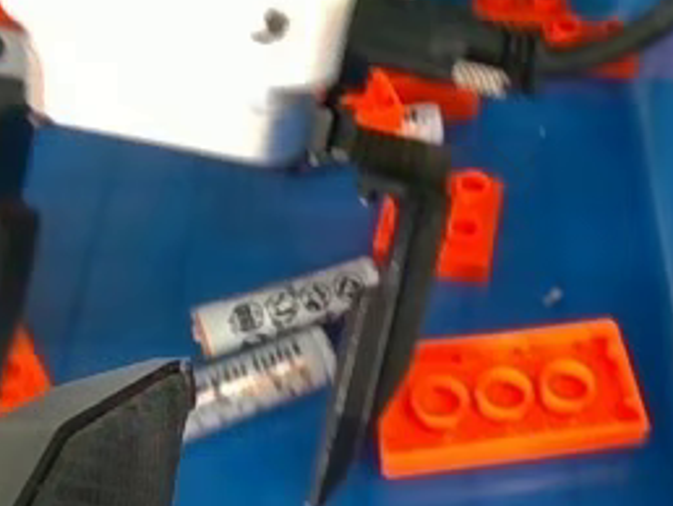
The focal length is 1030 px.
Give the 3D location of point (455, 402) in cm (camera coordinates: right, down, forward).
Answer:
(2.7, 3.4, 22.9)

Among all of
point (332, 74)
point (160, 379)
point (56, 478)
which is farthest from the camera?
point (332, 74)

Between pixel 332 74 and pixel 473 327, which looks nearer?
pixel 332 74

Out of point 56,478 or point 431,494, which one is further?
point 431,494

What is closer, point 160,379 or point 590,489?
point 160,379

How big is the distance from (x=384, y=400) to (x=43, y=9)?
102 millimetres

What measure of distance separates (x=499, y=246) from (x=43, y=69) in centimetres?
13.0

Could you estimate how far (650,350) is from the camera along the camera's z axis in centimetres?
24.0

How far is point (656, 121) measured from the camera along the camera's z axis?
0.900 feet

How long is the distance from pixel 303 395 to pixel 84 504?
0.17m

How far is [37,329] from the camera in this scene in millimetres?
256

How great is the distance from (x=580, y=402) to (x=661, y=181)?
7.4 centimetres

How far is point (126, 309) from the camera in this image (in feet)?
0.85

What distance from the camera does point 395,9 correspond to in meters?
0.17

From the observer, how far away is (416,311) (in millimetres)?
213

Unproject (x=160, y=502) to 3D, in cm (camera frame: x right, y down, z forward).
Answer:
(-1.6, 2.3, 9.4)

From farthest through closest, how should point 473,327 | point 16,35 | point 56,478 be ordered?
point 473,327 > point 16,35 > point 56,478

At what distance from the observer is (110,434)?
0.272ft

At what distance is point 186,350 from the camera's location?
0.826 feet

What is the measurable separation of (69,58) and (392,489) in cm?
11.3

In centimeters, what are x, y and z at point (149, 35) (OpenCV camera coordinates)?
(-2.8, -3.4, 16.5)

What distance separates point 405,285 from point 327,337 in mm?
44

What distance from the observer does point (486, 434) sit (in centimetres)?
22.4
